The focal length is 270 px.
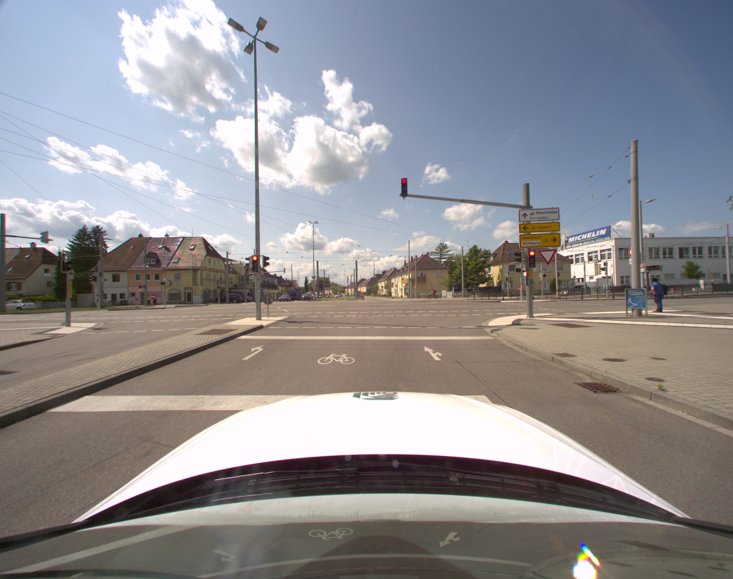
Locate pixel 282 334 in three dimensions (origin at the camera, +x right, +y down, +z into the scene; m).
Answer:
(-3.05, 1.56, 9.43)

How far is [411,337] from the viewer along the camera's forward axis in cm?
868

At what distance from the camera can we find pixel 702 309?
14211 millimetres

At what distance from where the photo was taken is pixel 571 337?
760 centimetres

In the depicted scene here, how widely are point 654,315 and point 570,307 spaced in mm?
5869

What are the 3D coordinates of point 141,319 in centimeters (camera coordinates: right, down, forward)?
(-1346, 185, 1601)

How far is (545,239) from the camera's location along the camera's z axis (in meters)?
12.6

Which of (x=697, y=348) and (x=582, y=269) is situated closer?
(x=697, y=348)

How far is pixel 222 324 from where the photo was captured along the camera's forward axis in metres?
12.0

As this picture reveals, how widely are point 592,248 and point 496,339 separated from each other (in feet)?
207

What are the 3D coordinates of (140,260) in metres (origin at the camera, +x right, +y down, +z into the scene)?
(-41.72, -4.89, 49.54)

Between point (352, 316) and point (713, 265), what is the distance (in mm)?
75540

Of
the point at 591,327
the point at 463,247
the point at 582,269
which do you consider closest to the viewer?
the point at 591,327

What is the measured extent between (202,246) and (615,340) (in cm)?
5962

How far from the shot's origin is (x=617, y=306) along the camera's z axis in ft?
58.2

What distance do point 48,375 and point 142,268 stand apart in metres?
55.1

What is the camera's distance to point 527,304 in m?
20.7

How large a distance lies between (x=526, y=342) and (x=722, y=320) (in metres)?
9.11

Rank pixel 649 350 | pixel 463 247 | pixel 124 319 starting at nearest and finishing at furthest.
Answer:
1. pixel 649 350
2. pixel 124 319
3. pixel 463 247

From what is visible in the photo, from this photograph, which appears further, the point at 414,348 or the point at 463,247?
the point at 463,247

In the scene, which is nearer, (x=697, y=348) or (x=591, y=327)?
(x=697, y=348)

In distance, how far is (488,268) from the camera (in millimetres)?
53322

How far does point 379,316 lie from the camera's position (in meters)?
14.8
